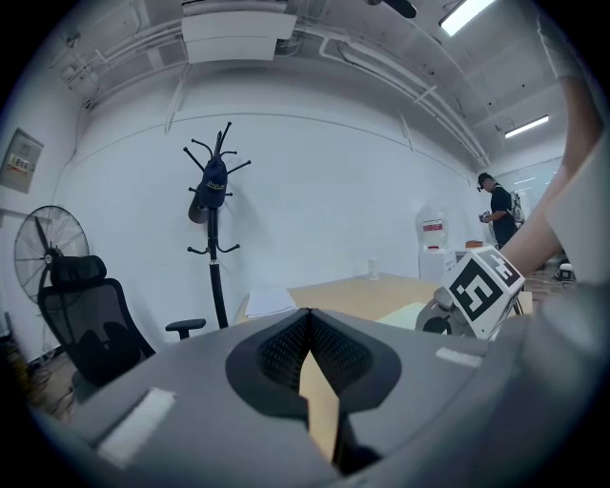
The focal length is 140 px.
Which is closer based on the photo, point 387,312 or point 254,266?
point 387,312

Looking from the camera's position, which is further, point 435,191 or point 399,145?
point 435,191

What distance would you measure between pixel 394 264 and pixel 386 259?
10.9cm

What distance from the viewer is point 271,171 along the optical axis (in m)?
0.91

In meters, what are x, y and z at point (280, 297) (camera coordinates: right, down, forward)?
(-0.131, 0.289, 0.682)

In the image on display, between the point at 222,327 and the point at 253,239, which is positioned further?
the point at 253,239

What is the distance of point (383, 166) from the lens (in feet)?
3.90

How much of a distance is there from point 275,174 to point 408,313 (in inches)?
40.57

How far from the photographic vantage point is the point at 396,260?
115.2 centimetres

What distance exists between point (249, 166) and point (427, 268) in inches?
69.94

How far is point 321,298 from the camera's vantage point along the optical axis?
0.68 metres

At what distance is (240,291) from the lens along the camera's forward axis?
32.10 inches

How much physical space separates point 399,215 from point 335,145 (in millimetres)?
853

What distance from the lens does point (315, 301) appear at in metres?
0.65

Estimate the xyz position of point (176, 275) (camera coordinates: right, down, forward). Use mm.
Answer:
(-809, 224, 700)

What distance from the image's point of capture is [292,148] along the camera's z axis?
95.9 centimetres

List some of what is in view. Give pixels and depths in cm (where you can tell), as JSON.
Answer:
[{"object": "distant person", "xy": [500, 205]}, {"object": "coat stand", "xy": [212, 218], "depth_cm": 62.9}, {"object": "fan", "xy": [38, 252]}]

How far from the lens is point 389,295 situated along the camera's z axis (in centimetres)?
59.1
